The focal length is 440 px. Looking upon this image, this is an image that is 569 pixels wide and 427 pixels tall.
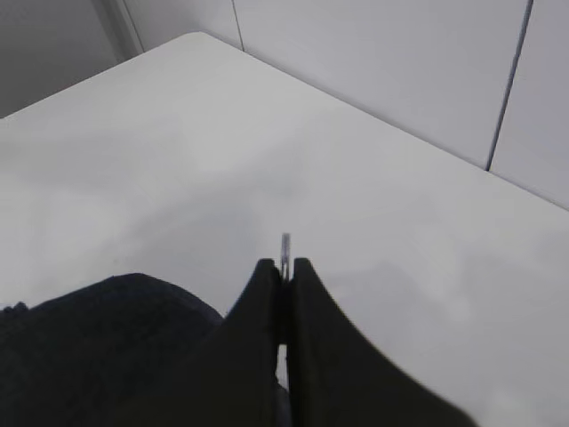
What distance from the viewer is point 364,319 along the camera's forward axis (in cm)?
32.8

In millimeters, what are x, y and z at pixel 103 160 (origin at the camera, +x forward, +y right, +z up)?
(517, -216, 43)

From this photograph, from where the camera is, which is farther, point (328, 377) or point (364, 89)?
point (364, 89)

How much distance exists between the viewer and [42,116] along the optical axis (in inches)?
23.88

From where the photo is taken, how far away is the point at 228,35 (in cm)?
66.9

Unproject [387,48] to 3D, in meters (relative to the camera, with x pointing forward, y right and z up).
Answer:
(0.430, 0.099, 0.146)

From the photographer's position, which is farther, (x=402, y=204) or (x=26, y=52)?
(x=26, y=52)

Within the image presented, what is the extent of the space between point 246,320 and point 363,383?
2.8 centimetres

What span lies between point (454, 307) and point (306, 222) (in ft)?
0.472

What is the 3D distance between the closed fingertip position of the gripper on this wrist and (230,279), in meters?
0.258

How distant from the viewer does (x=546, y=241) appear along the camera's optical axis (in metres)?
0.352

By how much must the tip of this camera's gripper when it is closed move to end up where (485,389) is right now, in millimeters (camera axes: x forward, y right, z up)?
(161, 129, -97)

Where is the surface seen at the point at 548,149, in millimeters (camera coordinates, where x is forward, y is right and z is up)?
(355, 212, 38)

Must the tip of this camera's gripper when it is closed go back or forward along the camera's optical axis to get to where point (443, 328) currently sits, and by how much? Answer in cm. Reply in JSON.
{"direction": "forward", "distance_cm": 19.3}

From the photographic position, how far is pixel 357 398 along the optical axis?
2.42 inches

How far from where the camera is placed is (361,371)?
69 mm

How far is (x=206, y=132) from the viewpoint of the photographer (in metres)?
0.528

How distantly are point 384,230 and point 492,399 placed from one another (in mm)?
151

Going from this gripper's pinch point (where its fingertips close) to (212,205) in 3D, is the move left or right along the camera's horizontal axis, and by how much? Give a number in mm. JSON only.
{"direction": "left", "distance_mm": 73}

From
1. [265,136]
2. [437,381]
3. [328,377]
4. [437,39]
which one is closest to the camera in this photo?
[328,377]

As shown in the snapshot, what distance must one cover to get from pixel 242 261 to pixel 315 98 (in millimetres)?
252

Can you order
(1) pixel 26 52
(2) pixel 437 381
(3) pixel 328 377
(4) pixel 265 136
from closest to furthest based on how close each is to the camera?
(3) pixel 328 377 < (2) pixel 437 381 < (4) pixel 265 136 < (1) pixel 26 52

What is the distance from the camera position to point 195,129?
53.4 centimetres

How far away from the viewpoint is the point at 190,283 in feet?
1.229

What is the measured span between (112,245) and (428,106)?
1.096 ft

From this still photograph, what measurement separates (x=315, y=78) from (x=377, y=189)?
0.663ft
